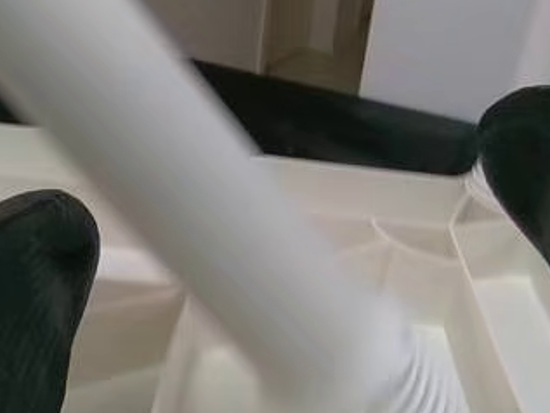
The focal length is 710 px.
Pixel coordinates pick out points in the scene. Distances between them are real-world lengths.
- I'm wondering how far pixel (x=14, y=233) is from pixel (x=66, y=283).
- About 0.010 meters.
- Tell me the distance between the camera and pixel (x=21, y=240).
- The depth is 0.080 meters.
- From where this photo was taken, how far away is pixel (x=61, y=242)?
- Its depth is about 0.088 meters.
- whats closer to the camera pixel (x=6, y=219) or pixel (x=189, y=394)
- Pretty sure it's pixel (x=6, y=219).
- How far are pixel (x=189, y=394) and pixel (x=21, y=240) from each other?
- They're about 0.192 meters apart.
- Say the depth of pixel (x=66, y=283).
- Approximately 0.087 meters.
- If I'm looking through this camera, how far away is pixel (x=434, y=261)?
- The camera is 0.304 meters from pixel (x=434, y=261).
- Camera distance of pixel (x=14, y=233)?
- Close to 0.080 meters.
